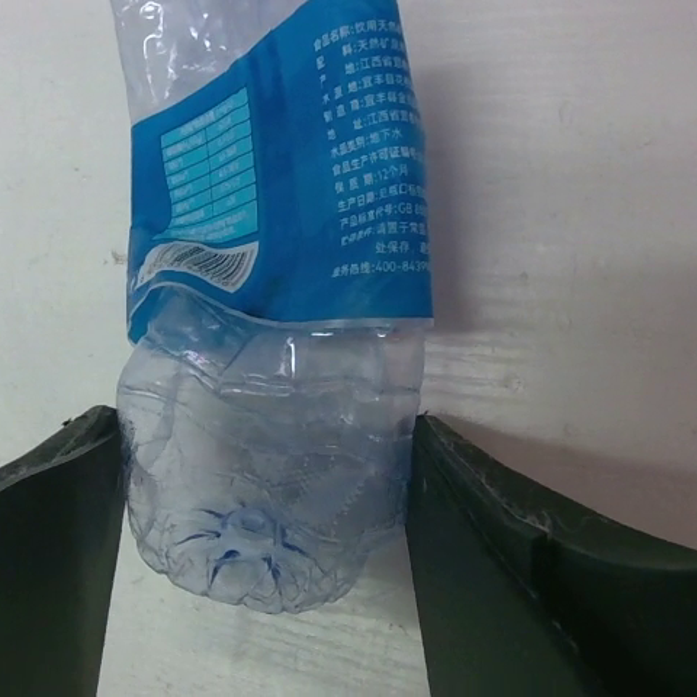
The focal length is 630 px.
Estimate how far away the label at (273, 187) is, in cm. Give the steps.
True size ≈ 5.9 cm
Opposite edges: (264, 39), (282, 322)
Size in pixels = √((282 - 264)² + (322 - 39)²) = 284 px
Depth = focal length · true size / size in pixels = 630 · 5.9 / 284 = 13.1 cm
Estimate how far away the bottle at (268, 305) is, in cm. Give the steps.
True size ≈ 6.5 cm
Opposite edges: (130, 307), (430, 303)
Size in pixels = √((430 - 130)² + (307 - 303)²) = 300 px
Depth = focal length · true size / size in pixels = 630 · 6.5 / 300 = 13.7 cm
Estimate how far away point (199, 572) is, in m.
0.13
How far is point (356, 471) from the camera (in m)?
0.12
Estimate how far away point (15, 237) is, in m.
0.20
